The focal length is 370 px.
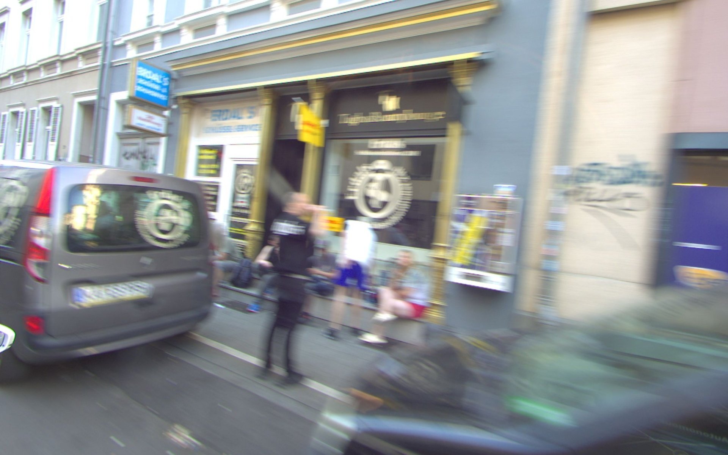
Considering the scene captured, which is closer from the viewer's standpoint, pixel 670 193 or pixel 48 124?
pixel 670 193

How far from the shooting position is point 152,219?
131 inches

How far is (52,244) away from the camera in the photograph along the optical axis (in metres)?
2.74

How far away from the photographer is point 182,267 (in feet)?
11.9

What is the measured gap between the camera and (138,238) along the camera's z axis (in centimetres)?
327

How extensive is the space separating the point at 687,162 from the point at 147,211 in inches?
201

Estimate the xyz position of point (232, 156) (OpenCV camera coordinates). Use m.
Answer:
(-2.59, -1.52, 7.29)

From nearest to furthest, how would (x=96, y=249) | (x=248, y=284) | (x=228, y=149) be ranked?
1. (x=96, y=249)
2. (x=248, y=284)
3. (x=228, y=149)

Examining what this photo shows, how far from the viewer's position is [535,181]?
429 centimetres

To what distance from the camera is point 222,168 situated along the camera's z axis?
877 cm

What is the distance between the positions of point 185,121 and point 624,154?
25.2 feet

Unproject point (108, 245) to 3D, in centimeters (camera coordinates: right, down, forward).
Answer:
(-216, 6, 315)

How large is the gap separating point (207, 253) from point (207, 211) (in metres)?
0.42

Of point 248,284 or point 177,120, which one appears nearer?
point 248,284

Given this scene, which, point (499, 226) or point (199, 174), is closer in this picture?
point (499, 226)

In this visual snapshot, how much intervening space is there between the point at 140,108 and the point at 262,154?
15.6ft

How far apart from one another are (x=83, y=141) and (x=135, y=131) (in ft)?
16.2

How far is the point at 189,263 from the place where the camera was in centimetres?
368

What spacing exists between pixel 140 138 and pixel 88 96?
8.99 feet

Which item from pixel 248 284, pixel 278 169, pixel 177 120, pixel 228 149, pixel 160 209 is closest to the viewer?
pixel 160 209

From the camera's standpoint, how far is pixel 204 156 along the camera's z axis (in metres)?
8.26

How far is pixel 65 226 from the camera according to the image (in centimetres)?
278

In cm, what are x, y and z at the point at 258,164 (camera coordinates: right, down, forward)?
(-189, -124, 659)
